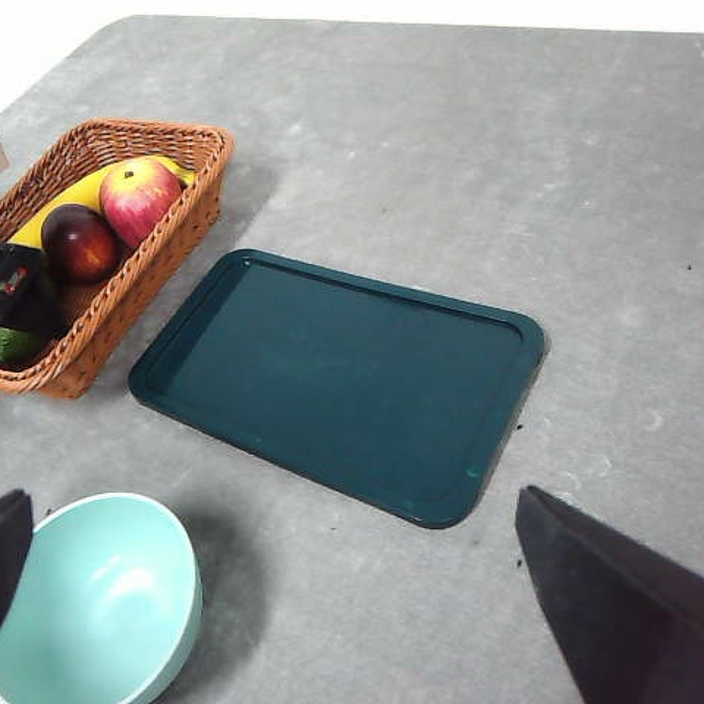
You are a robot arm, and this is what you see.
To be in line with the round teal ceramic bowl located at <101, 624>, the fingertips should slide 10.1 cm left.
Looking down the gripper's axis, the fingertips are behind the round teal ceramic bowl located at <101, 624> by 19.9 cm.
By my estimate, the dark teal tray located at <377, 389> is 44.5 cm from the camera.
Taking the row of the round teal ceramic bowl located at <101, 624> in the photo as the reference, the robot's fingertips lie above it.
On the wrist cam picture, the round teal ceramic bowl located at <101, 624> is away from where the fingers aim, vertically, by 21.7 cm down.
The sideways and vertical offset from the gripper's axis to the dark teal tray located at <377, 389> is 6.9 cm right and 11.4 cm down.
